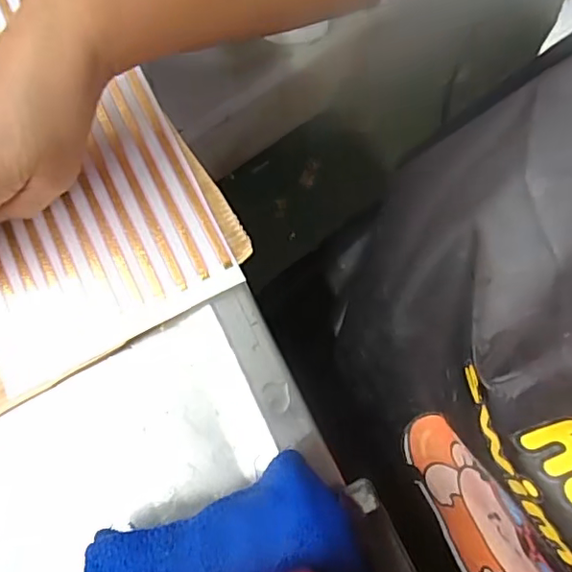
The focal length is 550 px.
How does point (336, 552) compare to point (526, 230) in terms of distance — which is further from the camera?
point (336, 552)

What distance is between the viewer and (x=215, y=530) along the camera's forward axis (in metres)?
0.23

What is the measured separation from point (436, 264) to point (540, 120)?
0.07m

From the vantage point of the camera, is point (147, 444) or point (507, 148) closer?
point (507, 148)

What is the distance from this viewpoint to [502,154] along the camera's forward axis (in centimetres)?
20.2

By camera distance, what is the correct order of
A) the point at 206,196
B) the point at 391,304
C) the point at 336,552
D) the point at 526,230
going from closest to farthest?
the point at 526,230, the point at 336,552, the point at 391,304, the point at 206,196

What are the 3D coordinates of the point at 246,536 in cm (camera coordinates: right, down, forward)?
(-1.8, 10.8, 22.7)

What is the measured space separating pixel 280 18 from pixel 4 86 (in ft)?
0.47

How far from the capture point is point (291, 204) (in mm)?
1036

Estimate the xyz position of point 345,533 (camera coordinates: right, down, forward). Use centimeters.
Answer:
(2.4, 10.5, 22.9)

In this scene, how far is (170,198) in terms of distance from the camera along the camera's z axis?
315mm

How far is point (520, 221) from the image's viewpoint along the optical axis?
0.629 ft

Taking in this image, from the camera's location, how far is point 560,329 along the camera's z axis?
0.563 feet

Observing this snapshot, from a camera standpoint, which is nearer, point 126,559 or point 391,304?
point 126,559

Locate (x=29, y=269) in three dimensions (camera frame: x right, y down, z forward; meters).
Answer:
(-0.152, -0.009, 0.305)

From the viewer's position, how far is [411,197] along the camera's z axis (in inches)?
9.62

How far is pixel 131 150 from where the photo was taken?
32.0 centimetres

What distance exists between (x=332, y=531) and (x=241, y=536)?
0.127 feet

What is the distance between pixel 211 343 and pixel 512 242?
0.533ft

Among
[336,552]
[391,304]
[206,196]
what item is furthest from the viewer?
[206,196]

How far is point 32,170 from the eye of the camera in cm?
24.9

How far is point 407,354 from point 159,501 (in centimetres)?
15.2

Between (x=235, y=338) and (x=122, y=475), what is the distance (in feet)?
0.33
